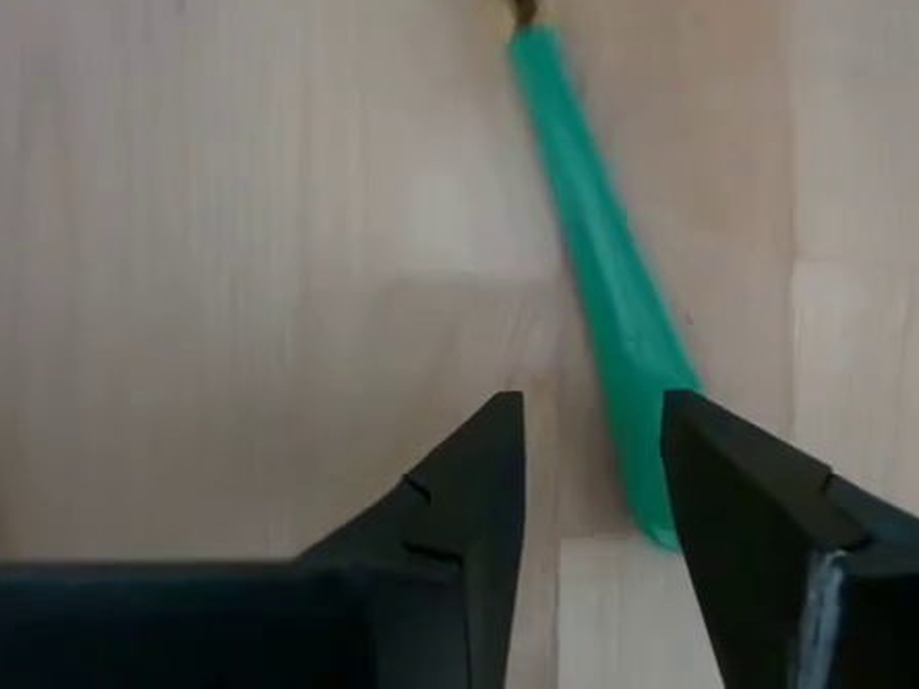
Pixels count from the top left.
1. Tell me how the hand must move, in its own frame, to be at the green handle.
1.2 cm right, 0.1 cm up, 2.3 cm forward
